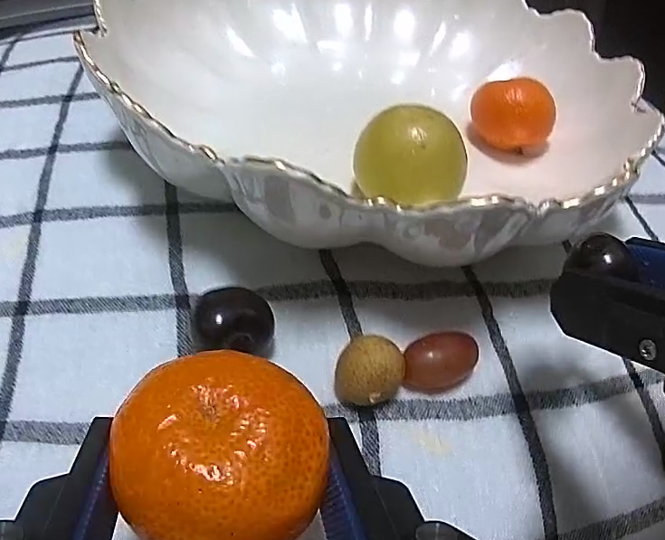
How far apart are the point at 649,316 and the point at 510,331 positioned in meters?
0.096

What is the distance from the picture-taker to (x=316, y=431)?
0.102 meters

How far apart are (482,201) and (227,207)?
0.398ft

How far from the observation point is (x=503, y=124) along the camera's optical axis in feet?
0.873

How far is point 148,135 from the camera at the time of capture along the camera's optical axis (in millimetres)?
173

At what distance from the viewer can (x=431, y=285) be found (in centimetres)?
22.3

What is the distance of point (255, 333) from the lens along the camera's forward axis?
17.9 cm

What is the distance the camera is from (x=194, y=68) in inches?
11.49

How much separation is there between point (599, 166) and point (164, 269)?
0.658 feet

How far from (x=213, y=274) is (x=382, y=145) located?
8.3 centimetres

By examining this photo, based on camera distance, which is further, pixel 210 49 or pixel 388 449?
pixel 210 49

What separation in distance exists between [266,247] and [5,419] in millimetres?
120

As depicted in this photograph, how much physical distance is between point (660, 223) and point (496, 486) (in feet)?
0.631

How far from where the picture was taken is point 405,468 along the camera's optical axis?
0.550ft

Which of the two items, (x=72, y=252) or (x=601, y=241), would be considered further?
(x=72, y=252)

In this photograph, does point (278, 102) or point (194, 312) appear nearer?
point (194, 312)

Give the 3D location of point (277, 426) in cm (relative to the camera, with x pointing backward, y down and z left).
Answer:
(-9.7, 2.8, 0.9)

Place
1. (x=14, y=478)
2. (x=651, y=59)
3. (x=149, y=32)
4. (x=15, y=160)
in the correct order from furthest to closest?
(x=651, y=59) > (x=149, y=32) > (x=15, y=160) > (x=14, y=478)

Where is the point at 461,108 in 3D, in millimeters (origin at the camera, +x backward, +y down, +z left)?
(-315, -94, -79)

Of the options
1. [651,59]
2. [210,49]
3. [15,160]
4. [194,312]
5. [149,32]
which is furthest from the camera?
[651,59]

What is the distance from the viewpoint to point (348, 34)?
34.9 cm

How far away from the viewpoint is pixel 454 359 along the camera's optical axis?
0.184m

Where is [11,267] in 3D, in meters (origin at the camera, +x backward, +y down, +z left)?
(-0.197, -0.002, 0.129)
